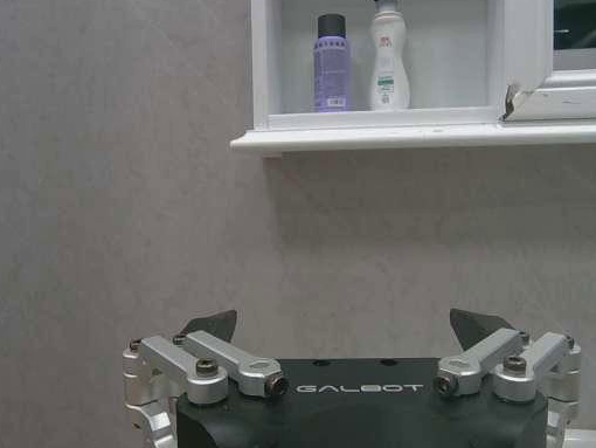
The white bottle at pixel column 386, row 52 is at a depth of 53.1 cm.
From where the picture was taken, the spot at pixel column 9, row 129 is about 69.0 cm away.
The spot at pixel column 36, row 270 has a depth from the camera of 69.8 cm.
The spot at pixel column 428, row 52 sits 60.2 cm from the camera.
The spot at pixel column 428, row 52 and the white bottle at pixel column 386, row 52 are 10.5 cm apart.
A string stretched from the spot at pixel column 98, row 88 to the purple bottle at pixel column 331, row 63 would measure 34.6 cm.
Looking through the camera, the spot at pixel column 193, row 9 is about 64.0 cm away.
